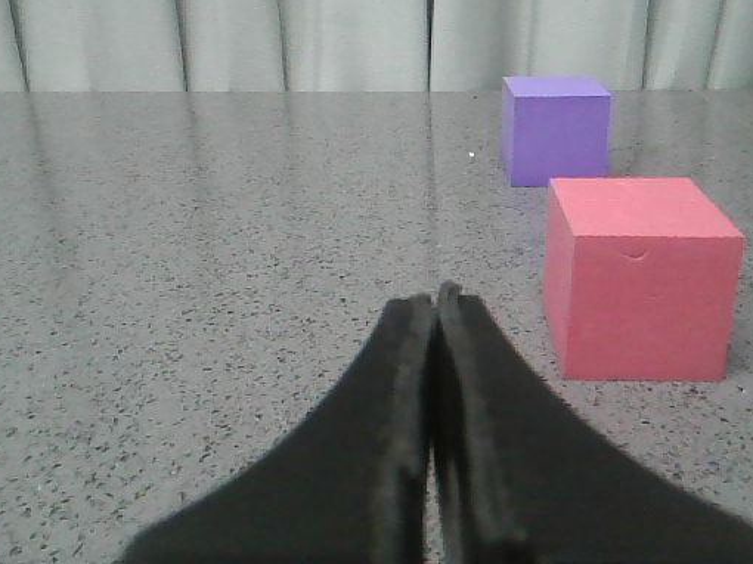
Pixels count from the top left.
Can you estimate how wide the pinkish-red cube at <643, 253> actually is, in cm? 7.5
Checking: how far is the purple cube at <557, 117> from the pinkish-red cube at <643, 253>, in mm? 205
